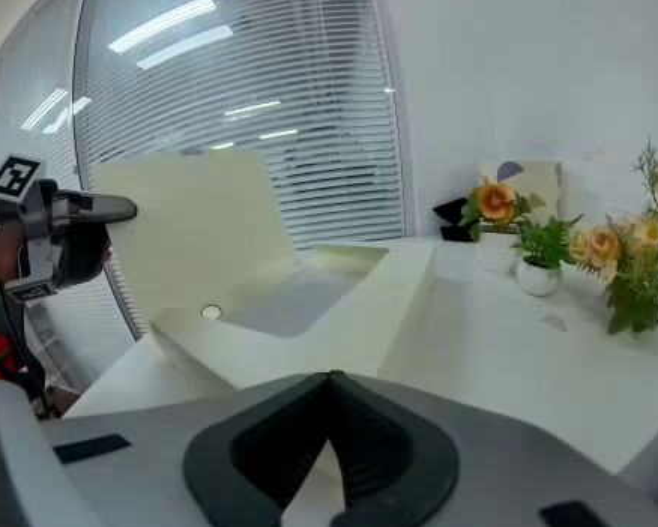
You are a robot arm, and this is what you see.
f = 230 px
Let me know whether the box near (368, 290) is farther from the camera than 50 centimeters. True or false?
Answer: false
